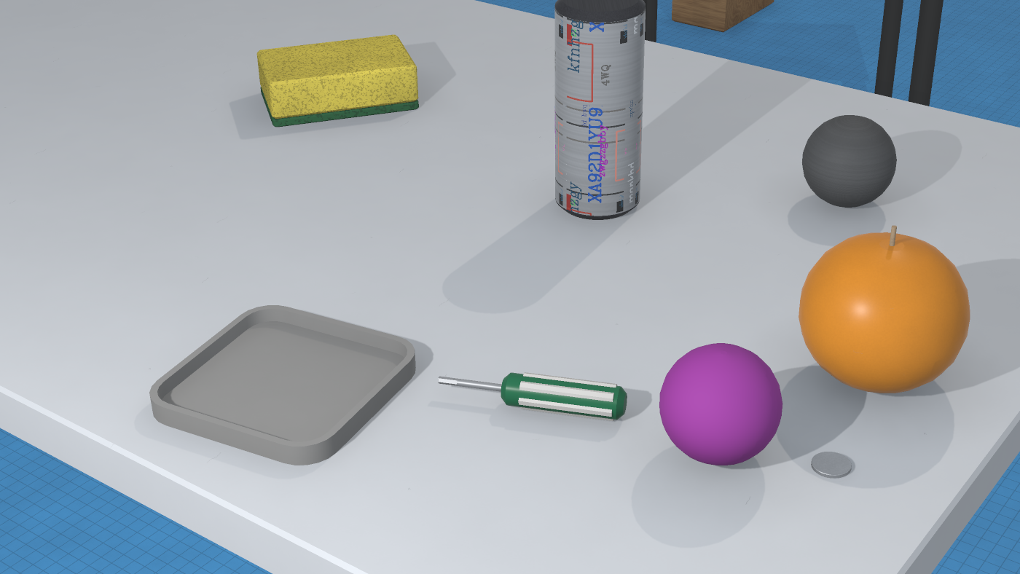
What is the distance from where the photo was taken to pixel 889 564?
2.080 feet

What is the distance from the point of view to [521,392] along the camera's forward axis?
2.391ft

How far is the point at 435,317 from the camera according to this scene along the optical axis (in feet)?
2.676

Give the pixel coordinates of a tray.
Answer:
(284, 384)

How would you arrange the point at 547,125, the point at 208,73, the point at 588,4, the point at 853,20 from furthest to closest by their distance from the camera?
the point at 853,20, the point at 208,73, the point at 547,125, the point at 588,4

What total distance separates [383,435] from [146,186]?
0.330 metres

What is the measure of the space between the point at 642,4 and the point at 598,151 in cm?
9.0

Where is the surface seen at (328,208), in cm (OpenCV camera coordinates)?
(-11.4, -4.9, 93.2)

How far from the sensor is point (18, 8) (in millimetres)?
1268

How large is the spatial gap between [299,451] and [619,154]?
0.297 metres

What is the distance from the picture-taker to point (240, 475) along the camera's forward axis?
2.283ft

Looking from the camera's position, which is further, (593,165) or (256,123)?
(256,123)

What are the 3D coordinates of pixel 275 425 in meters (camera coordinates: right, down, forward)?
(-0.115, 0.068, 0.725)

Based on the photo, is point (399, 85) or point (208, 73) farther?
point (208, 73)

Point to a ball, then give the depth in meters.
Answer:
[720,404], 0.662 meters

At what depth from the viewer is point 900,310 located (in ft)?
2.292

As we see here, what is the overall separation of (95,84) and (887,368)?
0.668 metres

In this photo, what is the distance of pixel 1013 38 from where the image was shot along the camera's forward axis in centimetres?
284.9

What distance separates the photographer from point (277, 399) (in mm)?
744
